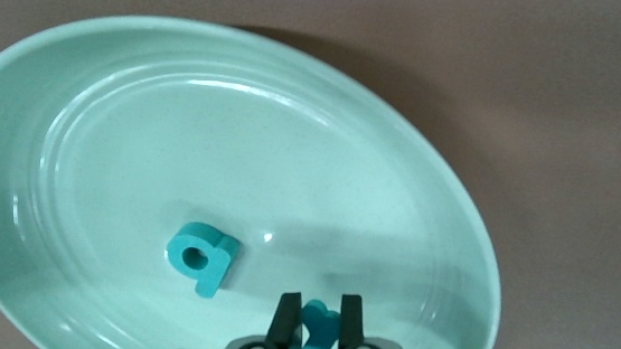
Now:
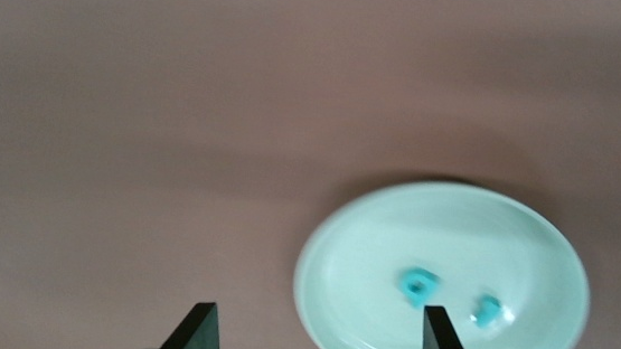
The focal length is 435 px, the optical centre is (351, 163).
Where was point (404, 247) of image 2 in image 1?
[165, 184]
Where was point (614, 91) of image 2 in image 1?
out of view
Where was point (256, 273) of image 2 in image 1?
out of view
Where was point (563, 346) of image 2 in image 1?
out of view
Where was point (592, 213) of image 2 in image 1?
[519, 115]
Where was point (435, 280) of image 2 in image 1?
[229, 247]
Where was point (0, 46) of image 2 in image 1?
out of view
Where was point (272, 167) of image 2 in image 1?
out of view
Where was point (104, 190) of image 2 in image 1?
out of view
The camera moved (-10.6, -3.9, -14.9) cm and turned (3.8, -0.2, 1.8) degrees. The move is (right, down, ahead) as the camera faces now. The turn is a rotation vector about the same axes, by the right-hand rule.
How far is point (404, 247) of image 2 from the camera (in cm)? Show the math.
In image 1: (165, 184)
Lens distortion: small
Without the rotation = (165, 184) rotated by (-3.8, 0.2, -1.8) degrees = (167, 219)
Parallax in x = 167 - 404 = -237 px
Pixels from centre = 167 - 351 = -184 px
Depth = (focal length * move right - pixels from centre * move ahead) / parallax = (435 * (-10.6) - (-184) * (-14.9)) / (-237) = (-4611 - 2741.6) / (-237) = -7352.6 / (-237) = 31.0 cm
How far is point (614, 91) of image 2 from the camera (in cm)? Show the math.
In image 1: out of view, so can't triangulate
Depth: about 24.4 cm
